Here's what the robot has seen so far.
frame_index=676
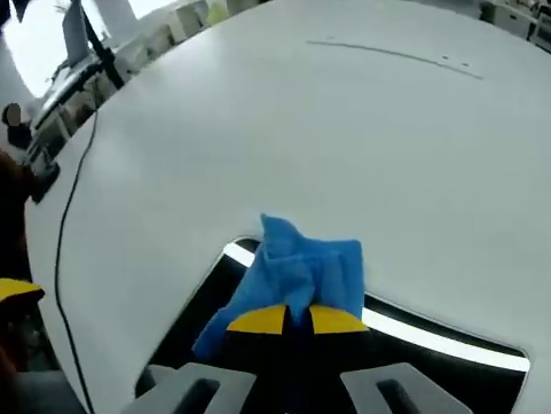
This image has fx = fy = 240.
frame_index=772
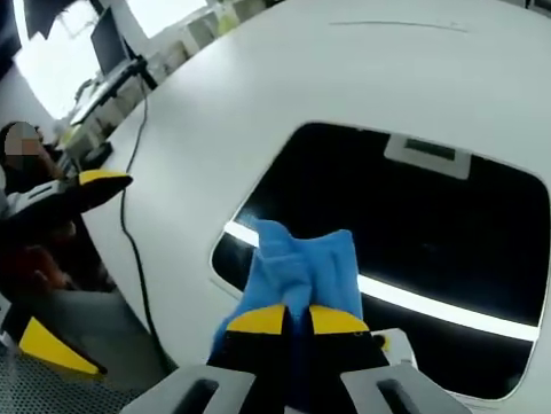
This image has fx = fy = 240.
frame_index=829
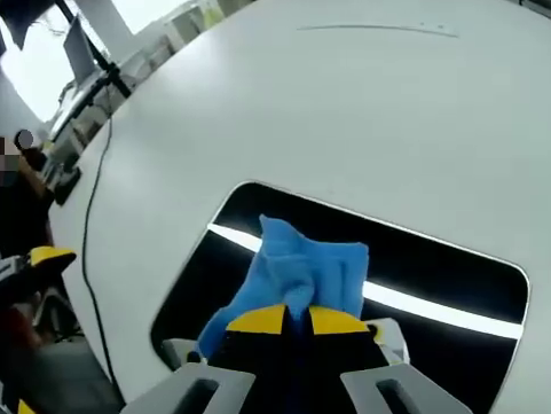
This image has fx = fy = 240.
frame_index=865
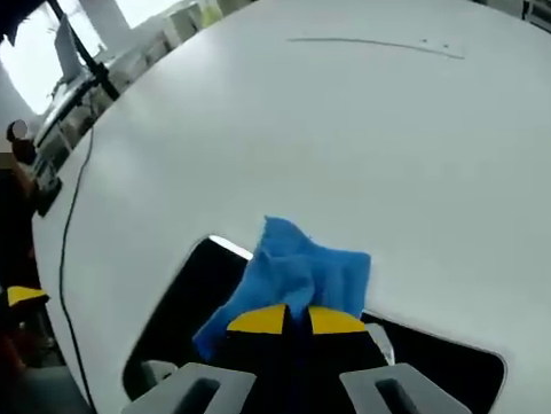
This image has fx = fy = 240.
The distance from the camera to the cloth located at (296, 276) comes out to 11.2 cm.
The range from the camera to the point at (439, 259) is 12.1 cm.
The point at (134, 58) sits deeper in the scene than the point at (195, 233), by 301.3 cm.
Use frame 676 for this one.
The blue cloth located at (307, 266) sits 11.5 cm from the camera.
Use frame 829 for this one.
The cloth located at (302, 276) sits 11.2 cm from the camera.
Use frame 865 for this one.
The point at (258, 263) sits 12.4 cm from the camera.
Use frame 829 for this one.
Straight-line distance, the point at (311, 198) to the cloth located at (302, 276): 6.6 cm.
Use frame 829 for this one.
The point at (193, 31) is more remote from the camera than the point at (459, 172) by 313.1 cm.
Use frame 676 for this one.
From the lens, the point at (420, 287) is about 12.3 cm away.
